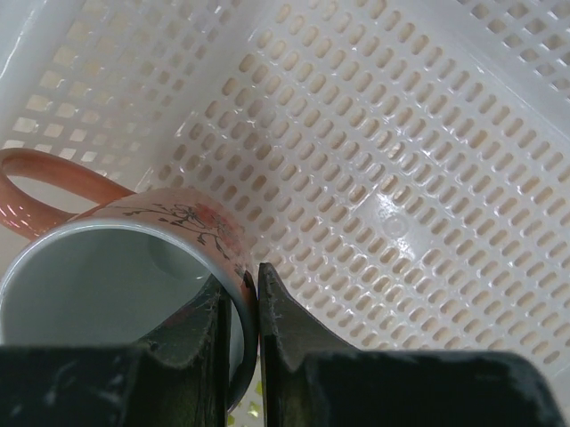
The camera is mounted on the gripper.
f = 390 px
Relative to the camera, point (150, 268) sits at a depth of 6.9 inches.
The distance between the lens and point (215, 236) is 4.9 inches.
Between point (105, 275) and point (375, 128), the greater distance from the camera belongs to point (375, 128).
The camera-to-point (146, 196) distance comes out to 5.2 inches.
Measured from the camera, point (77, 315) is 5.4 inches away.
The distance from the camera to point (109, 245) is 6.0 inches.
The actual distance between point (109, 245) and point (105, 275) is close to 0.5 inches.
